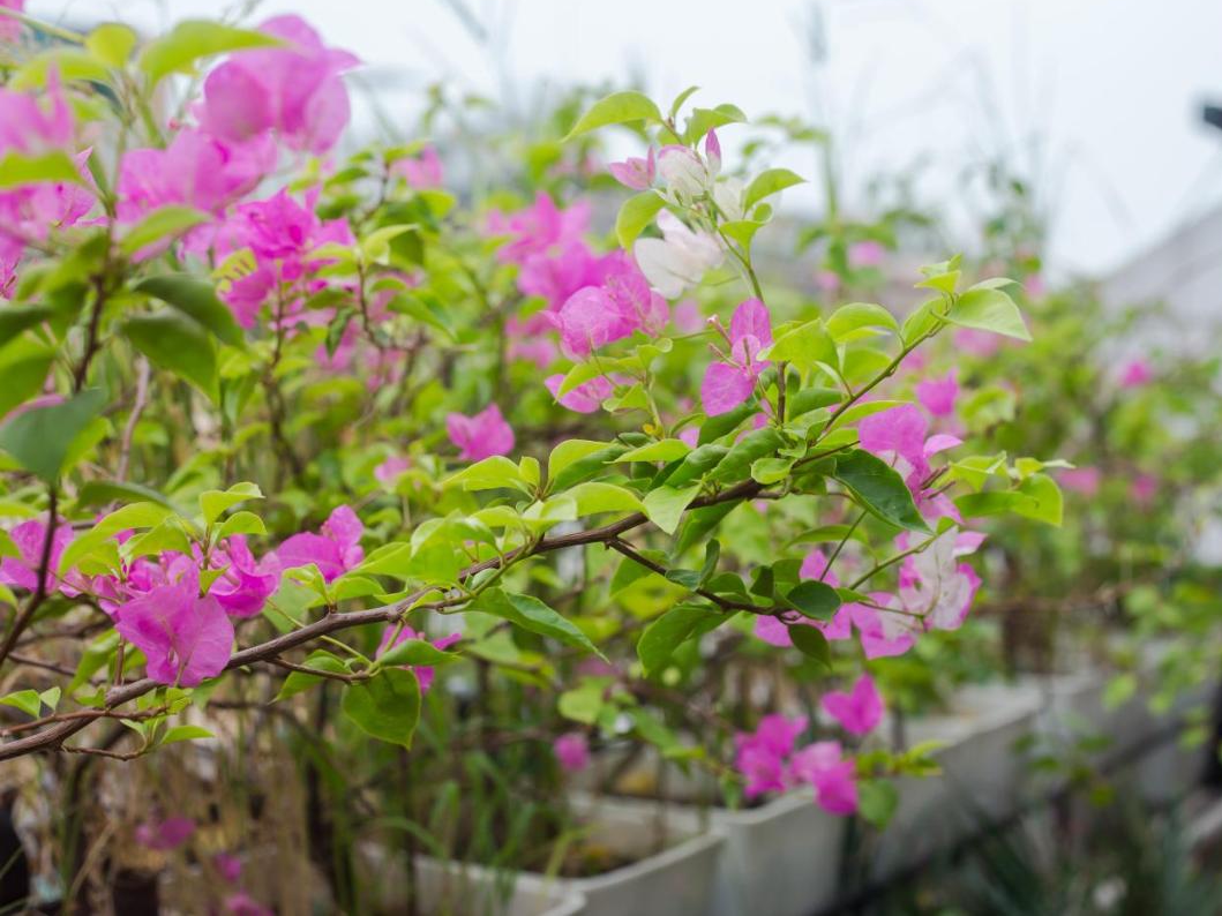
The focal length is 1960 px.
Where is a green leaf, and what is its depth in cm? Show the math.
Pixel: (195, 46)
Edges: (139, 59), (278, 38)
Span in the image = sqrt((278 - 139)**2 + (59 - 38)**2) = 141 px
Physical span ~ 4.6 cm
Distance = focal length * physical span / span in the image = 1960 * 4.6 / 141 = 63.9 cm
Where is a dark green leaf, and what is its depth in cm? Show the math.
Pixel: (195, 303)
Edges: (143, 278), (244, 337)
Span in the image = sqrt((244 - 143)**2 + (337 - 278)**2) = 117 px
Physical span ~ 3.9 cm
Distance = focal length * physical span / span in the image = 1960 * 3.9 / 117 = 65.3 cm
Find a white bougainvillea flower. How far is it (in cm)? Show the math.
Pixel: (942, 584)
Edges: (935, 628), (950, 530)
Span in the image = sqrt((950 - 935)**2 + (628 - 530)**2) = 99 px
Physical span ~ 4.6 cm
Distance = focal length * physical span / span in the image = 1960 * 4.6 / 99 = 91.1 cm
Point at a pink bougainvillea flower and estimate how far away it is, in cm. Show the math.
Pixel: (193, 173)
Edges: (119, 188), (275, 156)
Span in the image = sqrt((275 - 119)**2 + (188 - 156)**2) = 159 px
Physical span ~ 5.7 cm
Distance = focal length * physical span / span in the image = 1960 * 5.7 / 159 = 70.3 cm
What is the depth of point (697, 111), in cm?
84.9
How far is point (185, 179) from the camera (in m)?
0.689
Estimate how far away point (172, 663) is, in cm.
78.1
